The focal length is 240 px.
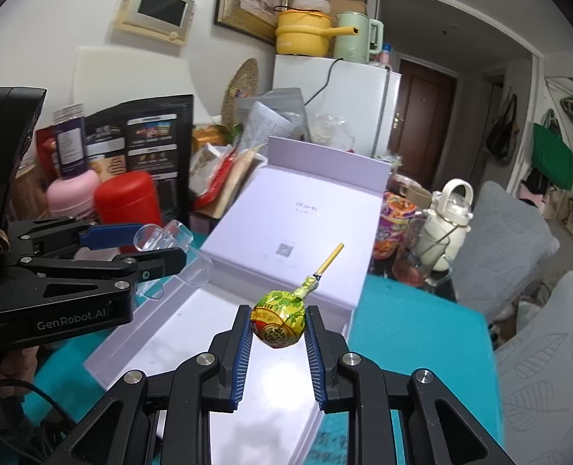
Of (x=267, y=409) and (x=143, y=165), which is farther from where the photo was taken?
(x=143, y=165)

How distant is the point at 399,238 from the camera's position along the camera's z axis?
44.6 cm

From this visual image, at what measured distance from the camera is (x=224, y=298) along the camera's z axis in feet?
1.078

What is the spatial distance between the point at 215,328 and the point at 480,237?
0.804 m

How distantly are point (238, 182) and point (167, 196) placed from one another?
131 mm

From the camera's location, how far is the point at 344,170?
408 mm

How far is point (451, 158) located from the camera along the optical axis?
277.1 centimetres

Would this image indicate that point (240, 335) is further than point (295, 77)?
No

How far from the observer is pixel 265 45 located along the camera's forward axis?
33.79 inches

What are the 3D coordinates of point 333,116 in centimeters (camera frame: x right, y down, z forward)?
(13.8, -33.9, 64.5)

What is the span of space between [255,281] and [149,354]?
168 mm

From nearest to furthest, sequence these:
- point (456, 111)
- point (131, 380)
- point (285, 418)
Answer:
1. point (131, 380)
2. point (285, 418)
3. point (456, 111)

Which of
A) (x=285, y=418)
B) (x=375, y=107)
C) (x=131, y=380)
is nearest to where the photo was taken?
(x=131, y=380)

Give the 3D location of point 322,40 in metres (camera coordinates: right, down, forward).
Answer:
(0.148, -0.768, 0.742)

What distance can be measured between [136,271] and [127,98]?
50.7cm

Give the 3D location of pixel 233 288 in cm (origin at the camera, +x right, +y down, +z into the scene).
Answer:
(-7.5, 7.9, 33.1)

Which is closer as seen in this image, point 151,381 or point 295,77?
point 151,381

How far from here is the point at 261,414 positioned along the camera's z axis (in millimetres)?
199

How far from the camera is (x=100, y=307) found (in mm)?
75

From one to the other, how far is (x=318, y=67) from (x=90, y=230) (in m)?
0.963

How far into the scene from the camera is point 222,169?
0.426 metres

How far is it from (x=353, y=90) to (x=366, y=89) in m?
0.052

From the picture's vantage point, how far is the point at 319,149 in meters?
0.405
